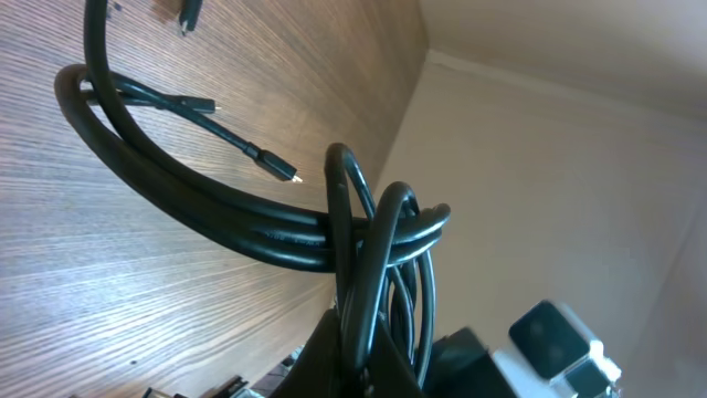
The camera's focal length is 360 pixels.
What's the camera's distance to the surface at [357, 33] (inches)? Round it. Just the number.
20

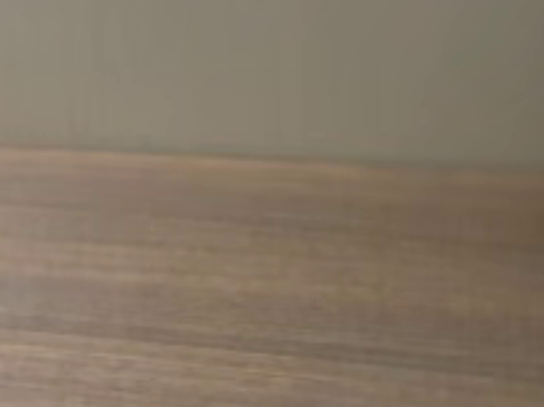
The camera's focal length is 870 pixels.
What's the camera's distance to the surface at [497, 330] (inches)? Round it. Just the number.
18

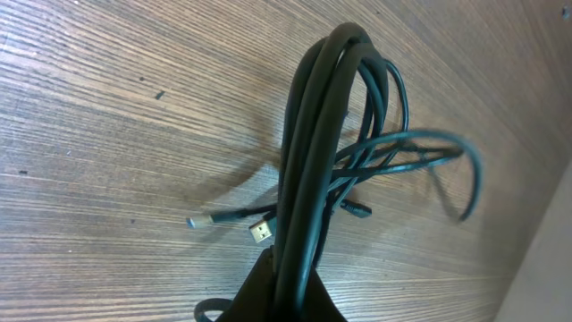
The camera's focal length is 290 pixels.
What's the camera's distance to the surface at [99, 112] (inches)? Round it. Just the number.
6

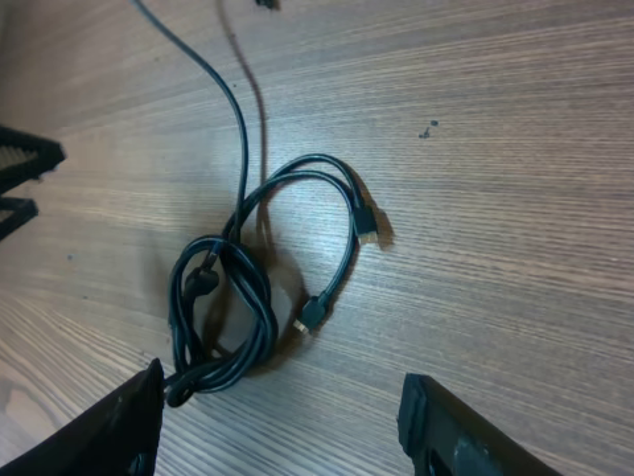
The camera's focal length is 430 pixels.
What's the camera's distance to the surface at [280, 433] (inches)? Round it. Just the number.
12

